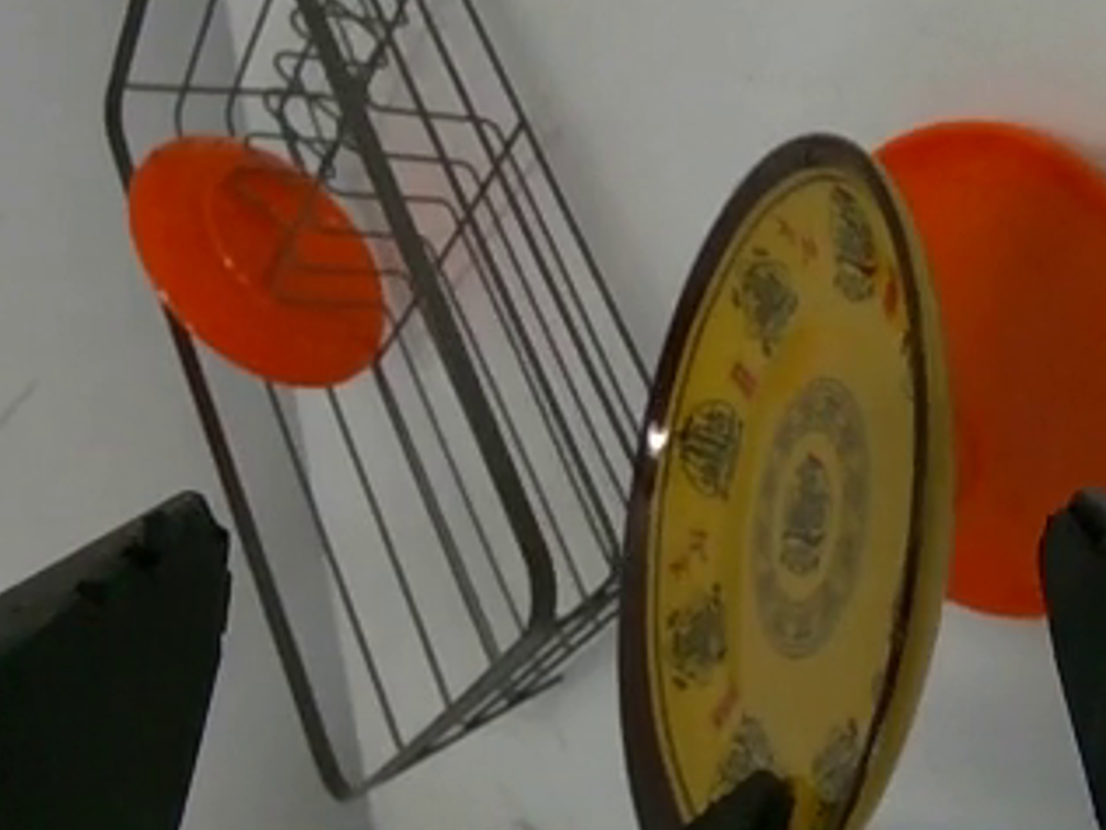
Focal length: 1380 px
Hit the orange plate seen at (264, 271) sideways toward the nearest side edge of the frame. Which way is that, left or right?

left

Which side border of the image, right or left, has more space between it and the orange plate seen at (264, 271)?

right

